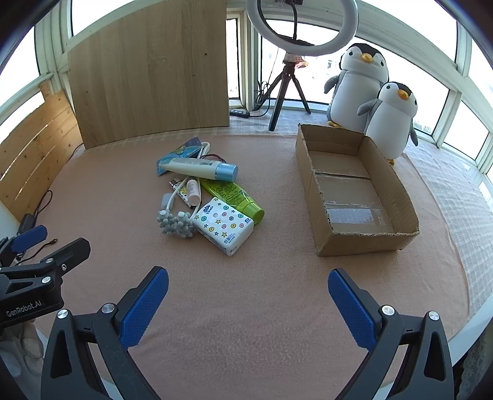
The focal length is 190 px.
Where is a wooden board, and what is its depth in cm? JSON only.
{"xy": [149, 72], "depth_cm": 34.7}
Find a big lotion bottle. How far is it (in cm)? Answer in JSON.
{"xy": [194, 167], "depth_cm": 30.3}
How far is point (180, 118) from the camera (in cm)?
44.8
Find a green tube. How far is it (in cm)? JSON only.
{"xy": [225, 190], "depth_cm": 30.9}
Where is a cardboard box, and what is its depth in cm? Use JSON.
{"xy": [362, 210], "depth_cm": 28.6}
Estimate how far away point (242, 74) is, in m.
0.442
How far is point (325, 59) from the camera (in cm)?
40.7
